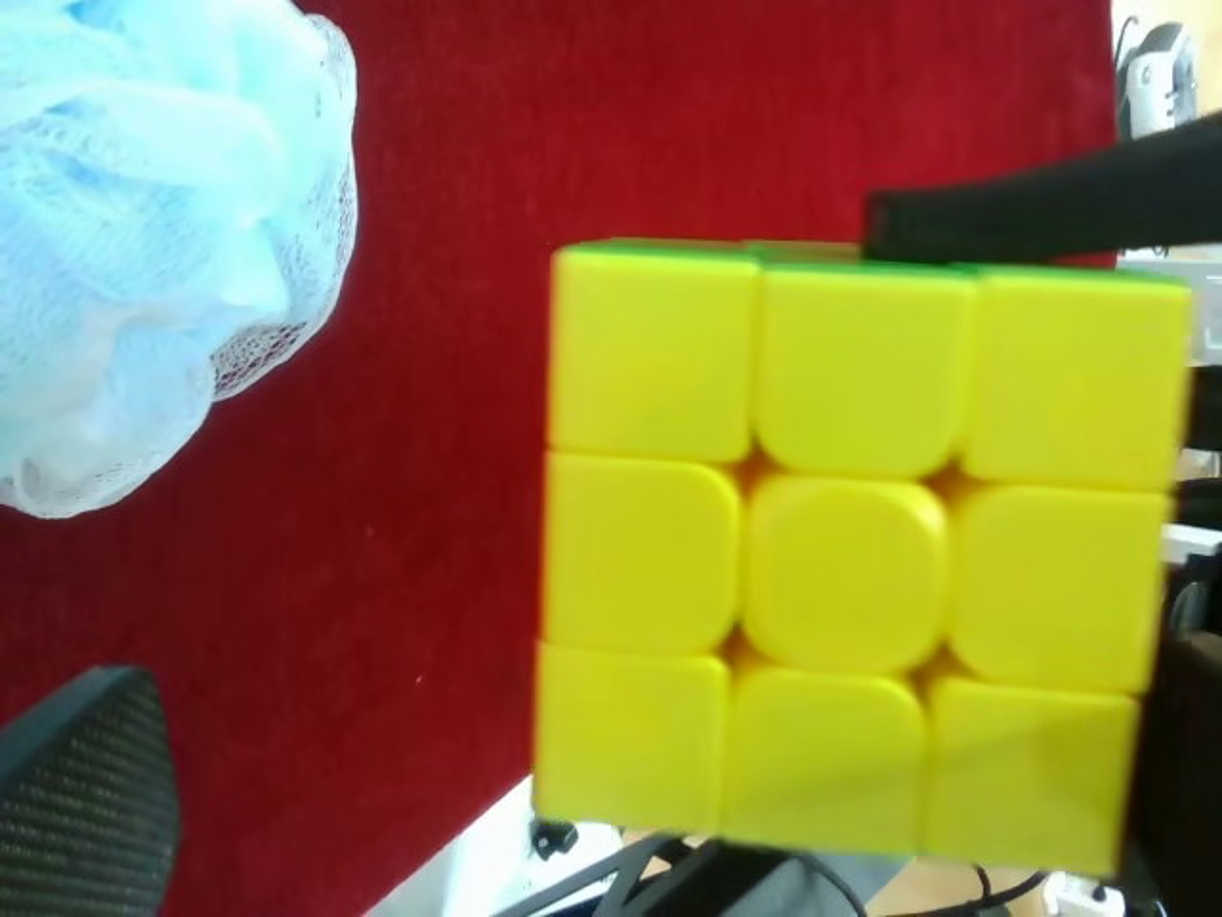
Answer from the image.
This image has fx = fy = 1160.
> Can you estimate how wide the cube at x=1079, y=390 actually is? Report lengths in mm.
19 mm.
